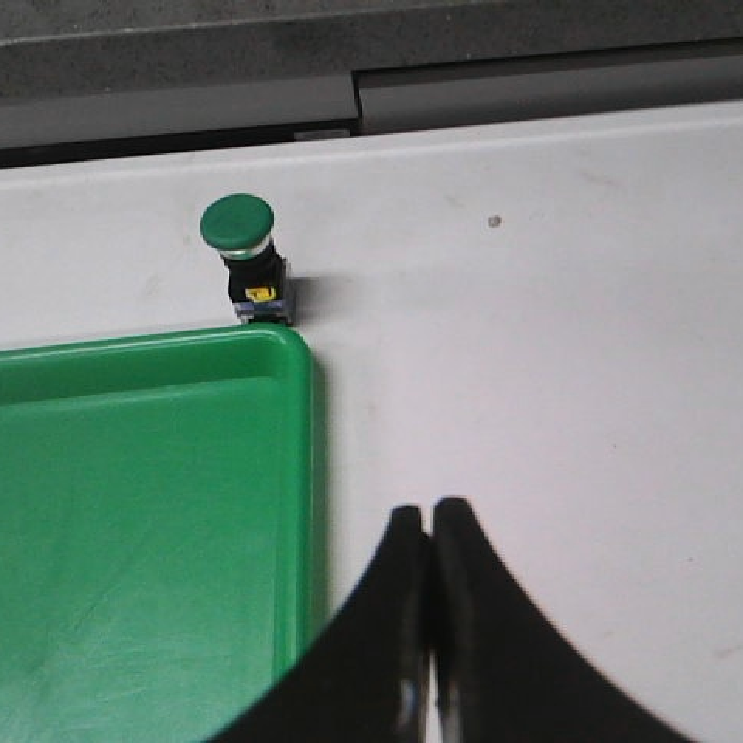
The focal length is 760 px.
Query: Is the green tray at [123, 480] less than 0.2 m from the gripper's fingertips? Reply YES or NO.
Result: NO
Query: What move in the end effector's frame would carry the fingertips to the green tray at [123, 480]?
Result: Left by 159 mm, down by 127 mm and forward by 245 mm
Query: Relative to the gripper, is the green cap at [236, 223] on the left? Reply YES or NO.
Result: YES
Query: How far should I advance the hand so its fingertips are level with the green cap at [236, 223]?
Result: About 285 mm
